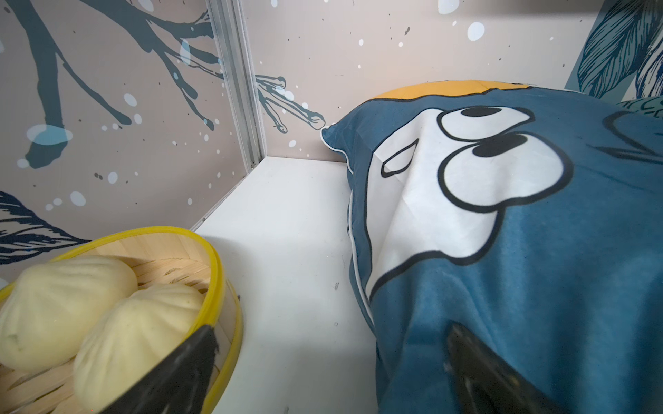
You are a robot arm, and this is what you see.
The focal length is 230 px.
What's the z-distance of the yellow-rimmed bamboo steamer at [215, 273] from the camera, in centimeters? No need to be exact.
18
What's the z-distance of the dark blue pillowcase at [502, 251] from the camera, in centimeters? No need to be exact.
10
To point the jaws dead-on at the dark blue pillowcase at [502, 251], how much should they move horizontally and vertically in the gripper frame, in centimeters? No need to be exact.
7 to the right, 3 up
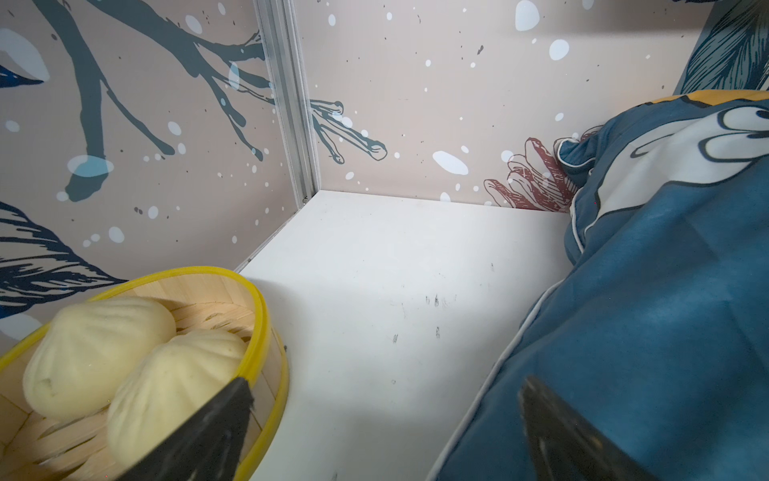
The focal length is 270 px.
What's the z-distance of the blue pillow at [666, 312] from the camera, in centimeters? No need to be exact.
12
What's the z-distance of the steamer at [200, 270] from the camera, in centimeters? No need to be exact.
23
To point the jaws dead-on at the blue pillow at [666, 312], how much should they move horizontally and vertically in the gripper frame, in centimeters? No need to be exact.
12 to the right, 1 up
